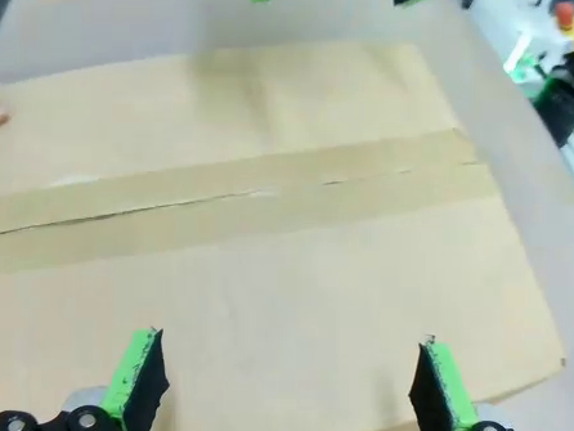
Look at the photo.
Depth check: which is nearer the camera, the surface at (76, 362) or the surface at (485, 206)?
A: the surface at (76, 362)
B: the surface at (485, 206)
A

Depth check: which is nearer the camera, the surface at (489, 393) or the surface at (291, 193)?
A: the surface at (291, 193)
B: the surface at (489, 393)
B

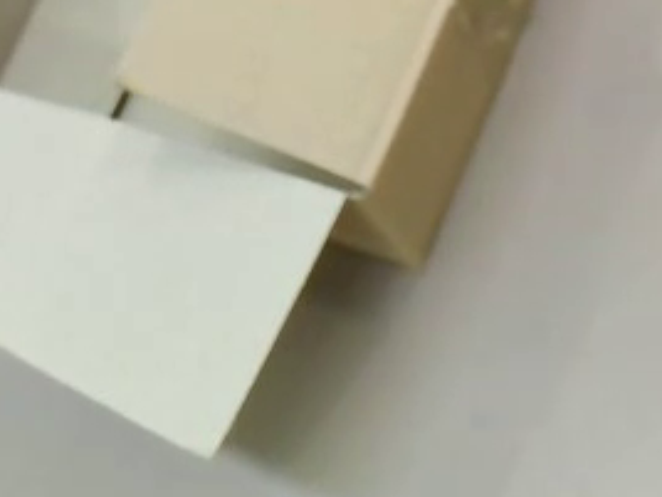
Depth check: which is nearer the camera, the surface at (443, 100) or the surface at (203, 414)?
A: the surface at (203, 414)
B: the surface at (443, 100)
A

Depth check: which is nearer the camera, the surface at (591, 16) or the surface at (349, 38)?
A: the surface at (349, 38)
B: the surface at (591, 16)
A

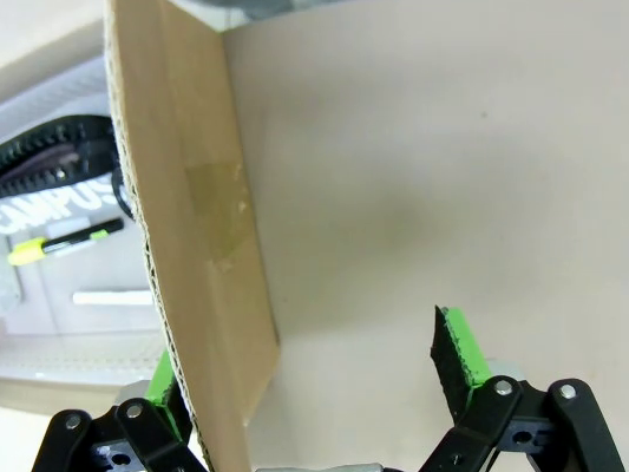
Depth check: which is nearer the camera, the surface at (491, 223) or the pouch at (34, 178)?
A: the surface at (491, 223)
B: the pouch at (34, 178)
B

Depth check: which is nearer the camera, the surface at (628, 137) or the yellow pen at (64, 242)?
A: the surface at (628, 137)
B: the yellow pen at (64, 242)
A

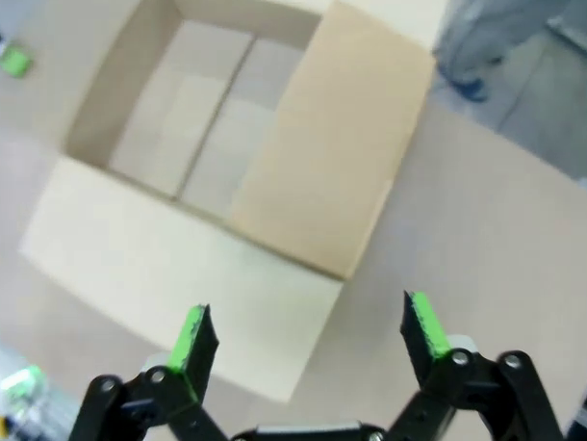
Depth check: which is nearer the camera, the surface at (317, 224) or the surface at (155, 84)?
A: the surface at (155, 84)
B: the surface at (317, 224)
B

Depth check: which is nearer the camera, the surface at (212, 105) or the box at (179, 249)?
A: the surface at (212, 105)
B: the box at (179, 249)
B

